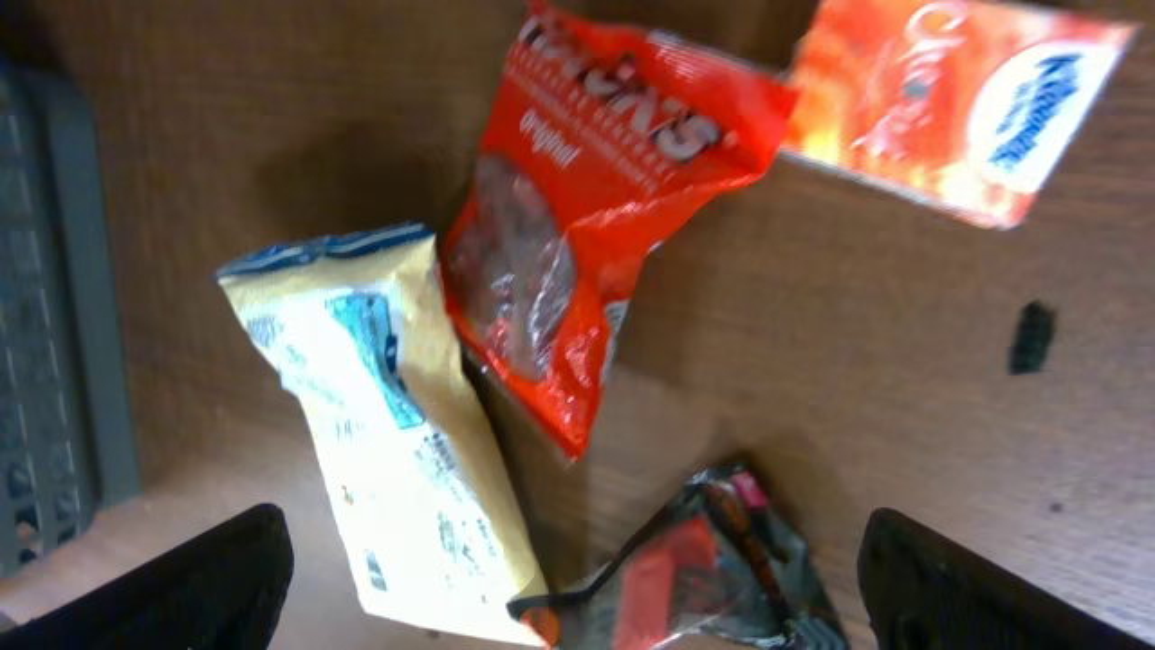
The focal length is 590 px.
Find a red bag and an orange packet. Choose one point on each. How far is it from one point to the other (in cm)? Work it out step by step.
Red bag: at (639, 123), depth ≈ 18.5 cm
Orange packet: at (948, 83), depth ≈ 15.9 cm
Gap in the image plane ≈ 8.2 cm
Depth gap = 18.5 − 15.9 = 2.6 cm
Straight-line distance = √(gap in the image plane² + depth gap²) = √(8.2² + 2.6²) = 8.6 cm
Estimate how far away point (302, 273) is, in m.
0.247
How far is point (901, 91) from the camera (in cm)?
16.4
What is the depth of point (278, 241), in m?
0.335
